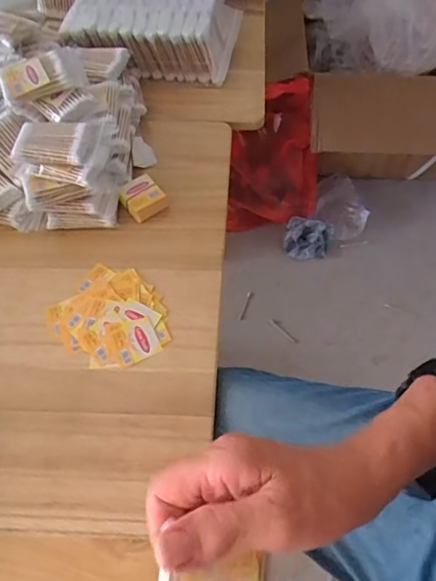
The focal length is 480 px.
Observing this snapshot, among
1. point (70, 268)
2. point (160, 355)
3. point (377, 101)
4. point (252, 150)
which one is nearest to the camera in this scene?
point (160, 355)

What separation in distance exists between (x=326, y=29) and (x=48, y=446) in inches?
42.56

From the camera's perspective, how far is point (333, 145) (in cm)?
101.6

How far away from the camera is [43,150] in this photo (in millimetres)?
494

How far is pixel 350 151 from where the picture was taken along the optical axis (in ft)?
3.357

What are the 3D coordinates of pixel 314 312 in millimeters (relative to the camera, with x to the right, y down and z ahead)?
(217, 48, 1058)

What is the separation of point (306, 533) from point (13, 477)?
280mm

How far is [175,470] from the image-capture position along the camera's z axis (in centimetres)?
26.1

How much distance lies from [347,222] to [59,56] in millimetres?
792

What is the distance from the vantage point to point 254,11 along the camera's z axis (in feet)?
2.452

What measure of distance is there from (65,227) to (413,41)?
778mm

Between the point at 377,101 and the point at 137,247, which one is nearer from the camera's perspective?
the point at 137,247

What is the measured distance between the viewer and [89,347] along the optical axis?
467mm

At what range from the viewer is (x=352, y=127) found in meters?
0.987

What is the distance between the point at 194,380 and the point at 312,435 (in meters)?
0.116

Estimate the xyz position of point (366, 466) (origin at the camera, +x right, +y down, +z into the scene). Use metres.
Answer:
(0.081, 0.095, 0.261)

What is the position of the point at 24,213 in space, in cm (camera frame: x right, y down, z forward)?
(-21.3, -8.5, 53.4)

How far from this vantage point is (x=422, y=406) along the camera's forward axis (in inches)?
11.22

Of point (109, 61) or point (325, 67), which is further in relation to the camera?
point (325, 67)

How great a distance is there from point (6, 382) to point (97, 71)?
0.383 meters

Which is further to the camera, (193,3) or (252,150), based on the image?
(252,150)

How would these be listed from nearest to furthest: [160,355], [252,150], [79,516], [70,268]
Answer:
[79,516]
[160,355]
[70,268]
[252,150]

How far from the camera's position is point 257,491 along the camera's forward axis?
0.806ft
